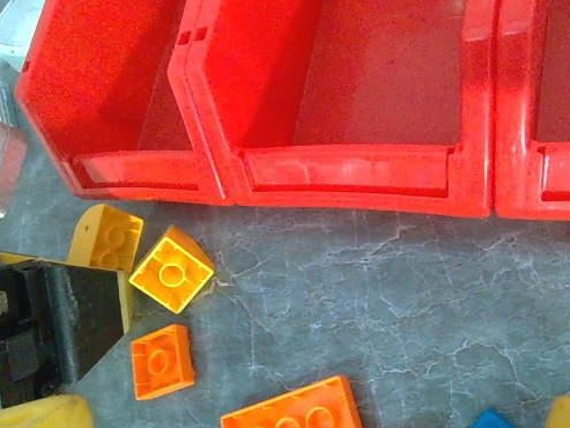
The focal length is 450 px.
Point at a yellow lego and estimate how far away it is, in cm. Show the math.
Pixel: (176, 270)
Edges: (152, 298), (196, 244)
Size in the image = sqrt((196 - 152)^2 + (298 - 244)^2) = 70 px
Physical size: about 3.7 cm
Distance = focal length * physical size / size in the image = 450 * 3.7 / 70 = 23.8 cm
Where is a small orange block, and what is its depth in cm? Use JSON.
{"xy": [309, 426], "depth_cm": 19.4}
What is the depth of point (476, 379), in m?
0.183
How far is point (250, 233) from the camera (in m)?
0.249
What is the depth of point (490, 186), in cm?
16.3
